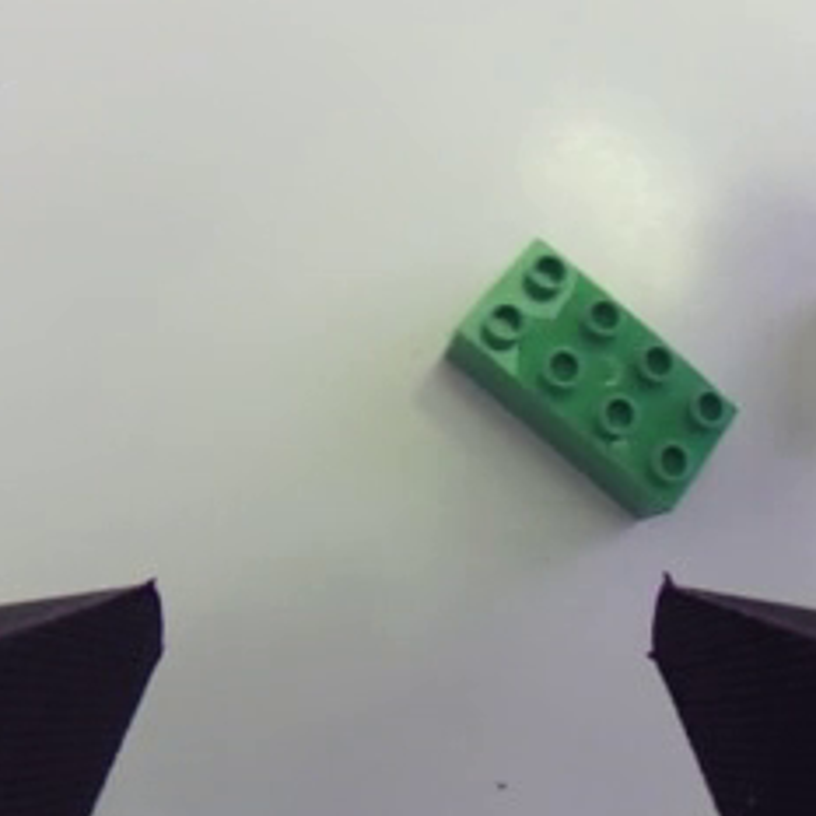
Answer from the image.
<question>Give your best guess for how wide the green brick near 558,351 is. [inches] Reply in plain English.</question>
<answer>The physical width of the green brick near 558,351 comes out to 1.3 inches.</answer>
<question>Estimate the actual length of the green brick near 558,351. [inches] Reply in plain English.</question>
<answer>In the real world, the longest dimension of the green brick near 558,351 is about 2.4 inches.</answer>
<question>How far into the scene is the green brick near 558,351, counting from the camera? [inches] Reply in plain English.</question>
<answer>Measured from the camera, the green brick near 558,351 is 6.7 inches away.</answer>
